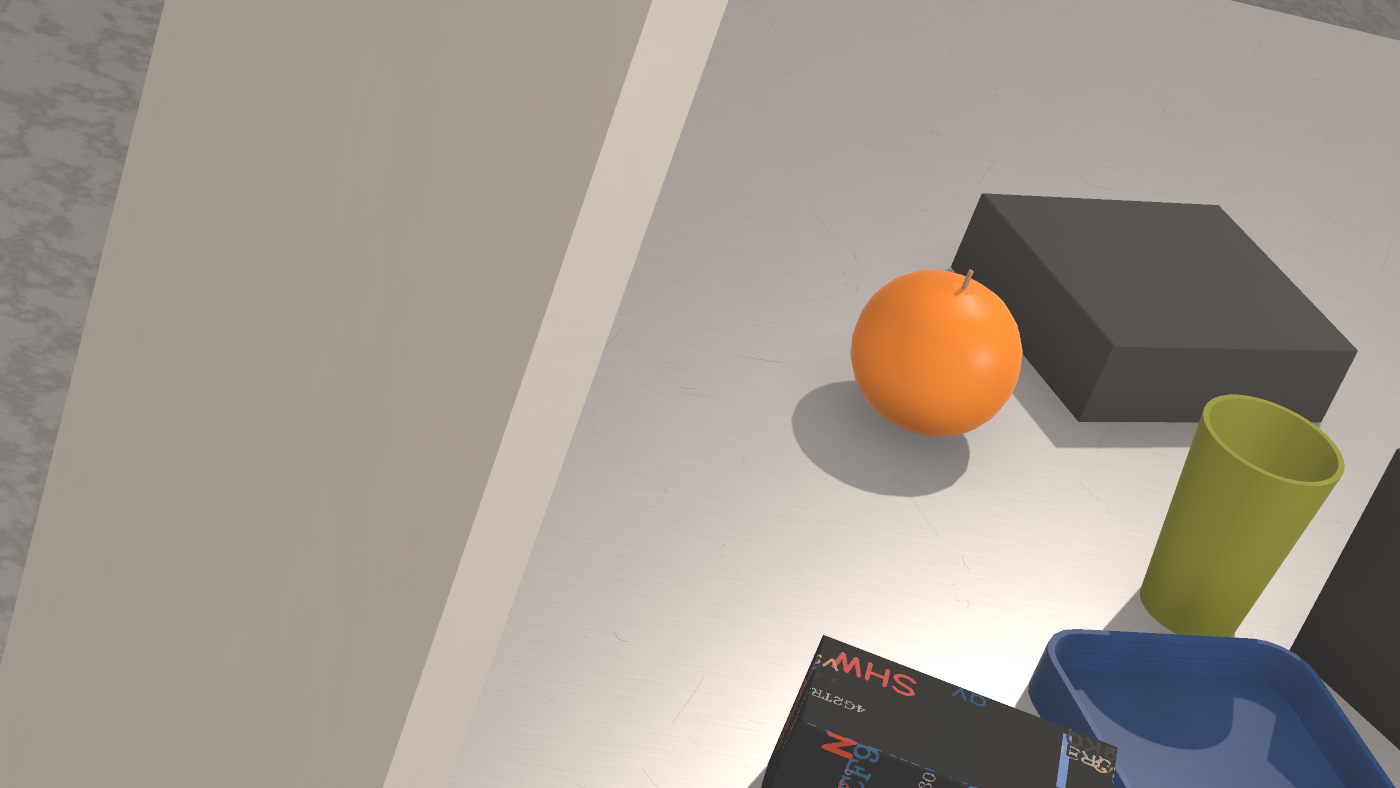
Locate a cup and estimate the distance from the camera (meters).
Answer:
[1236, 513], 1.357 meters

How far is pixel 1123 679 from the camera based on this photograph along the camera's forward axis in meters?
1.350

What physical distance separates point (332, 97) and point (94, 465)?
699 mm

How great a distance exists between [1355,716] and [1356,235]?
0.524 metres

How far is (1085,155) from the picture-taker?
5.954 ft

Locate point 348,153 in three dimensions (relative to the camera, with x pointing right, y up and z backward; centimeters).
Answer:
(-14.2, 9.7, -121.2)

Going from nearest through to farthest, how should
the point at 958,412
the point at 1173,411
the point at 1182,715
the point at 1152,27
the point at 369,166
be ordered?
the point at 369,166 < the point at 1182,715 < the point at 958,412 < the point at 1173,411 < the point at 1152,27

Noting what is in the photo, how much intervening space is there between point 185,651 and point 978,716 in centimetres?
41.5

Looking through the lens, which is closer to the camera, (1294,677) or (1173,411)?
(1294,677)

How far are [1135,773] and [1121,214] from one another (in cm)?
44.0

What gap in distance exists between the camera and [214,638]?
4.335ft

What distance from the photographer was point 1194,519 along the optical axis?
1373 mm

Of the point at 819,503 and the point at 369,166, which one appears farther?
the point at 819,503

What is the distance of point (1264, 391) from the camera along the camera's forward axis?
1.586m

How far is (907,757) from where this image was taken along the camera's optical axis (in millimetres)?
1136

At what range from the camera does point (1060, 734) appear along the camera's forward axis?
1.180m

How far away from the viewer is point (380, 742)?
0.960 metres

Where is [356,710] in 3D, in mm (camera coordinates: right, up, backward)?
(-115, -106, -1004)
